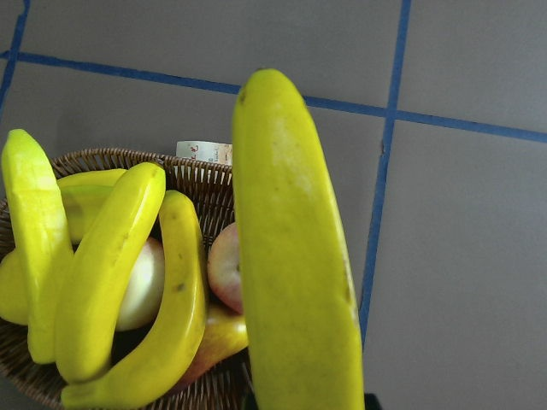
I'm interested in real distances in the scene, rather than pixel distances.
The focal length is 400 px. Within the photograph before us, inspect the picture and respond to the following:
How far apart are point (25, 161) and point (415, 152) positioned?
0.35 meters

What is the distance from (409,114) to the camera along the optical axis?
41.6 cm

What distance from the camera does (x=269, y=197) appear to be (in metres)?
0.13

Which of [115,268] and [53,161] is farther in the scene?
[53,161]

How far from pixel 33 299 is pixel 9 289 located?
4.8 centimetres

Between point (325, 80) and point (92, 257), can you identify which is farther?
point (325, 80)

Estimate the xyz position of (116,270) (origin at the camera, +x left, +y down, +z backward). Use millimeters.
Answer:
(113, 48, -283)

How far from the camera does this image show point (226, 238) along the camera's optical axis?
324 millimetres

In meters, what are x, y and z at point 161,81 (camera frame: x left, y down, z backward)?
(0.119, -0.128, -0.415)

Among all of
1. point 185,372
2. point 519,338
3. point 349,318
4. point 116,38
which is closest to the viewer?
point 349,318

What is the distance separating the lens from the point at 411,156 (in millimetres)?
411

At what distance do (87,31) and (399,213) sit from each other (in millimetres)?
380

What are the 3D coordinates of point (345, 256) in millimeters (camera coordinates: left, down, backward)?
(-23, 17, -126)

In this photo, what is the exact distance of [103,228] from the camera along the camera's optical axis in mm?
288

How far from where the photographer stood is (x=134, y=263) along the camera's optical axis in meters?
0.30

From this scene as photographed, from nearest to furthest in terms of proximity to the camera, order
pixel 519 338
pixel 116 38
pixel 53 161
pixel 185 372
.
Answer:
pixel 185 372, pixel 53 161, pixel 519 338, pixel 116 38

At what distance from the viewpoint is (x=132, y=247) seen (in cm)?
29.1

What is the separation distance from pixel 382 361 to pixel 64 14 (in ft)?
1.60

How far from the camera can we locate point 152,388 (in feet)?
0.93

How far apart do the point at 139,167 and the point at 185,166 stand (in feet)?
0.18

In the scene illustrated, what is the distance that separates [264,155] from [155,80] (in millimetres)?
328

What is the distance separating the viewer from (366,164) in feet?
1.34

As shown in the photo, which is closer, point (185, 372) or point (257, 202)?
point (257, 202)
